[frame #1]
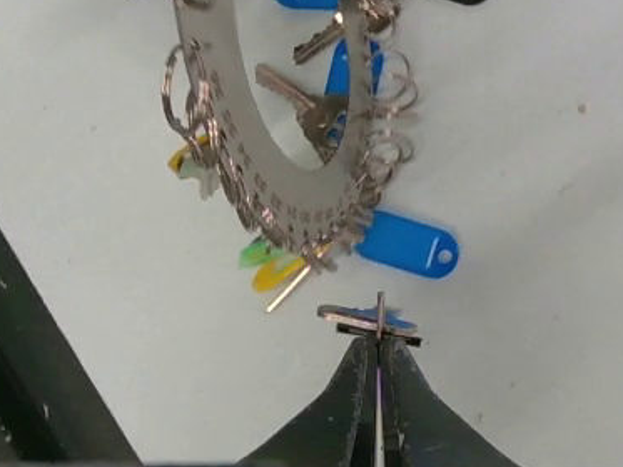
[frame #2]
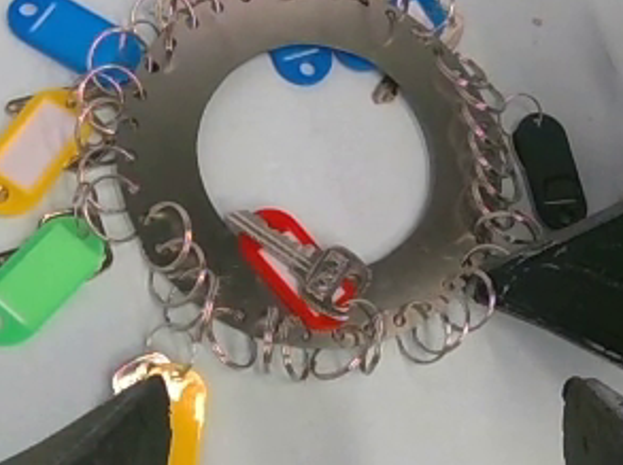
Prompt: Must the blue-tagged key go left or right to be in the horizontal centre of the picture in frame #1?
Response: Left.

